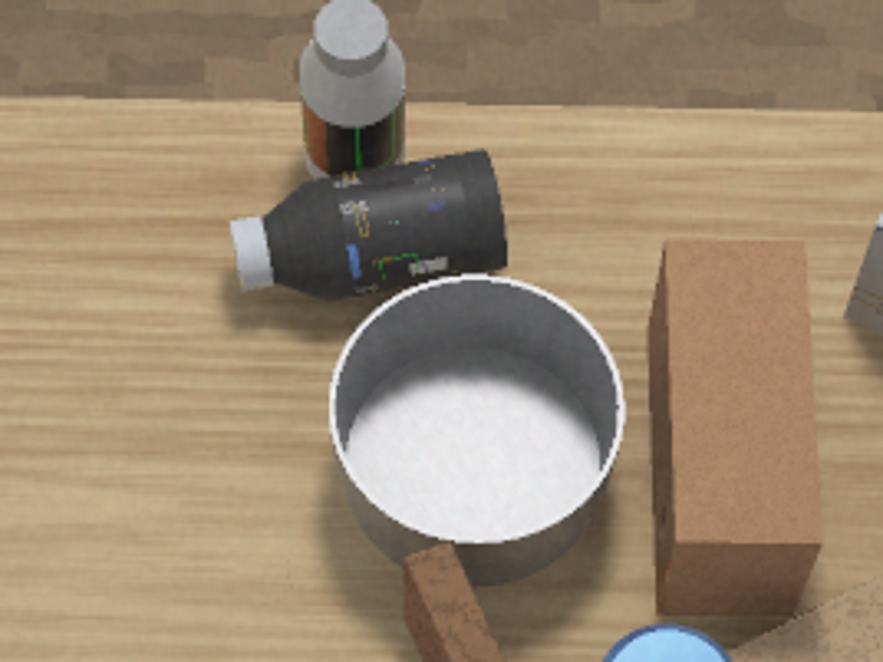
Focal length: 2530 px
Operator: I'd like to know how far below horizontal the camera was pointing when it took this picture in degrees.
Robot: 63°
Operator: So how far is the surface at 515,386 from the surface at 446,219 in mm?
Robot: 78 mm
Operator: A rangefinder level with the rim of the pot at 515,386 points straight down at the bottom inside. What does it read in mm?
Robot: 55 mm
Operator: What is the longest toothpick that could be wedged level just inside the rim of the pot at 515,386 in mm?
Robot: 114 mm
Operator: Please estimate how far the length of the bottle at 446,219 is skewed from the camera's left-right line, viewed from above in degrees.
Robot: 12°
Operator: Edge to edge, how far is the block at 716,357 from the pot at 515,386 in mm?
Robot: 16 mm
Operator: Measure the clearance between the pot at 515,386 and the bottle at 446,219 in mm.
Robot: 21 mm
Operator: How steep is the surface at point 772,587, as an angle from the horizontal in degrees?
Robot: 90°
